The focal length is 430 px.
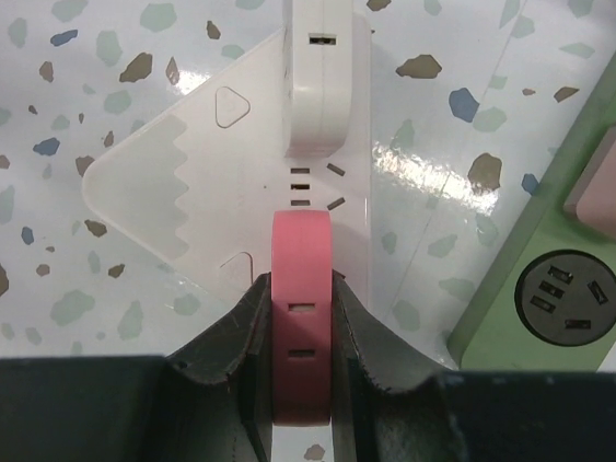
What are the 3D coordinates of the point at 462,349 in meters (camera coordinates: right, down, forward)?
(0.062, 0.048, 0.173)

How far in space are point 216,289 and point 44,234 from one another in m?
0.122

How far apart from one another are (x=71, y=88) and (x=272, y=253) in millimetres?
179

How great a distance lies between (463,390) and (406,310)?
6.74 inches

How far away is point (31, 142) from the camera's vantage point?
22.9 centimetres

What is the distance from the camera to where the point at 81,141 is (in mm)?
224

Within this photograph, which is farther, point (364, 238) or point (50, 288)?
point (50, 288)

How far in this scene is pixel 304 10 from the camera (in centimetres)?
11.1

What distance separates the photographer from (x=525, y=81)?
7.41 inches

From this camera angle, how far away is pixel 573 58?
0.185m

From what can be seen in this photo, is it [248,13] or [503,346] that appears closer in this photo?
[503,346]

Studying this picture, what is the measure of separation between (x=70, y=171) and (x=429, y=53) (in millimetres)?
189

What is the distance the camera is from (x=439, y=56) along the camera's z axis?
19.4 centimetres

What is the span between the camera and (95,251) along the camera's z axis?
0.225 metres

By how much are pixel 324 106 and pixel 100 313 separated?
177 millimetres

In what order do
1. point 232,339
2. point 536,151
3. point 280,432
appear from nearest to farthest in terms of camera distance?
point 280,432 → point 232,339 → point 536,151

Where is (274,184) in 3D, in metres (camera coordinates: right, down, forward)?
(-0.013, -0.018, 0.170)

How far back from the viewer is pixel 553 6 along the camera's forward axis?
0.185m

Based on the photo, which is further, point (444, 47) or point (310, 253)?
point (444, 47)

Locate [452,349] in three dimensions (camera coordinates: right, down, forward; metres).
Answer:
(0.062, 0.051, 0.184)

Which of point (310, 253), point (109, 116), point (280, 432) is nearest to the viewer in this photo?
point (280, 432)

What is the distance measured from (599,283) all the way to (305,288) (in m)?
0.116

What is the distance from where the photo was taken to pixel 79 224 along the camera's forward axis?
226 millimetres
